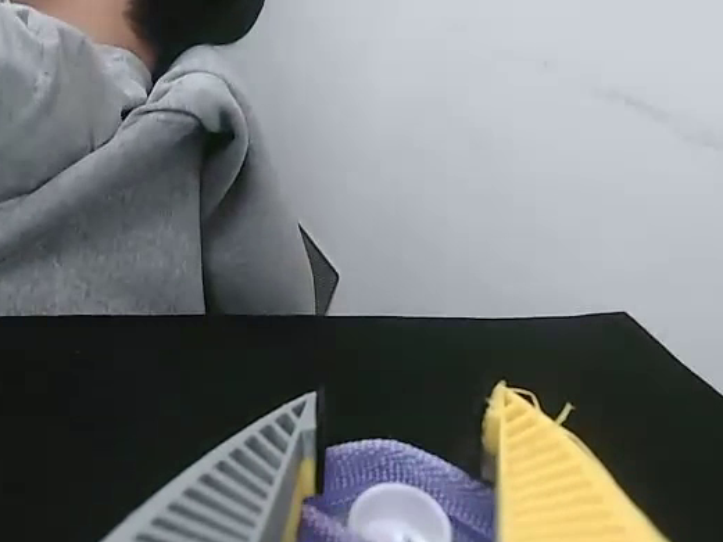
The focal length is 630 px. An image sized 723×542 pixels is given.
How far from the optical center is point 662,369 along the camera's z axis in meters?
0.60

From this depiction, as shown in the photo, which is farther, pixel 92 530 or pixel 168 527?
pixel 92 530

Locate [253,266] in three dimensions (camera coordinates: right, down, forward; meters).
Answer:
(-0.098, -0.004, 0.569)

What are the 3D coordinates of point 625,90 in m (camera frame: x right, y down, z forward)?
(0.322, -0.220, 0.765)

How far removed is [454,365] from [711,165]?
0.41m

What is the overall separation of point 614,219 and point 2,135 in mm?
663

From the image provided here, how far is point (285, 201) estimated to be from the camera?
560mm

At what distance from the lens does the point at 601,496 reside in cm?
9.1

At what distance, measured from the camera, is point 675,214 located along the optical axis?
72.0 centimetres

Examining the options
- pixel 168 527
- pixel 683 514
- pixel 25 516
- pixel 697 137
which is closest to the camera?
pixel 168 527

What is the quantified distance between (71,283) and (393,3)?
0.85 m

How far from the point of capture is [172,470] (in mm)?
348

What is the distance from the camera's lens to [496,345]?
0.55 metres

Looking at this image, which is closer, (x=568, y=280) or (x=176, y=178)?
(x=176, y=178)

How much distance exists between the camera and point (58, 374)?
37.9 cm

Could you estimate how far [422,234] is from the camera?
1.08m

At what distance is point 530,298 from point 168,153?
59.2 centimetres

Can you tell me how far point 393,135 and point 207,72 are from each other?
28.14 inches

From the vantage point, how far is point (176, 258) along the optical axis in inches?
20.07

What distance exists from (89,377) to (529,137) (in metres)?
0.69

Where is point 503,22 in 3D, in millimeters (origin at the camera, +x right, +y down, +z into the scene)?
(207, -364, 915)

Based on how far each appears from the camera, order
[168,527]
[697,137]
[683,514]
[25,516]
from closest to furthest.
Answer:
[168,527] < [25,516] < [683,514] < [697,137]

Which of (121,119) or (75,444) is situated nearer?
(75,444)
